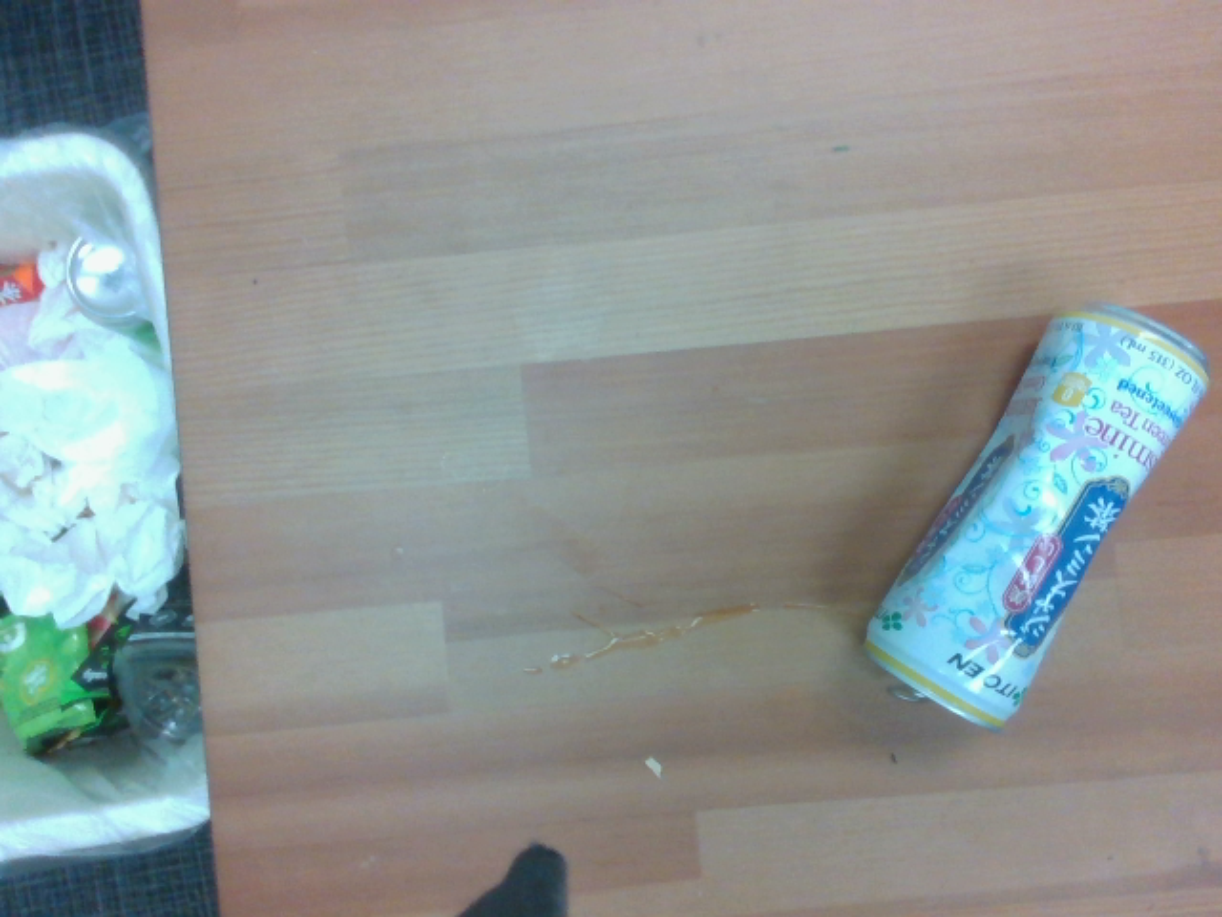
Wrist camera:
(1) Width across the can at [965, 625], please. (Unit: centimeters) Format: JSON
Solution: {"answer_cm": 4.9}
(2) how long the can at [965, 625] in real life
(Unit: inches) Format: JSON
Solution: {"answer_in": 5.5}
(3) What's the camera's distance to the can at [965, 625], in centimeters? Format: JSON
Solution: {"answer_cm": 37.0}
